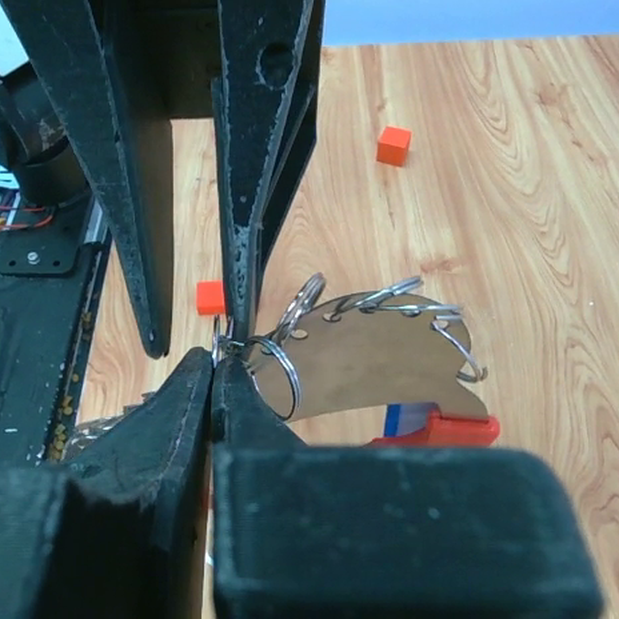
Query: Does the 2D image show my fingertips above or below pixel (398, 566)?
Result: above
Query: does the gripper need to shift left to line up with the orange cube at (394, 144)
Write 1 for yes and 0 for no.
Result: 0
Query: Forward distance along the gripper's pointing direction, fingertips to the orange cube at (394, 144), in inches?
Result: 14.5
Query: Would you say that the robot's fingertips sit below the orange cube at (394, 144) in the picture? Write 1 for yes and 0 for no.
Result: 1
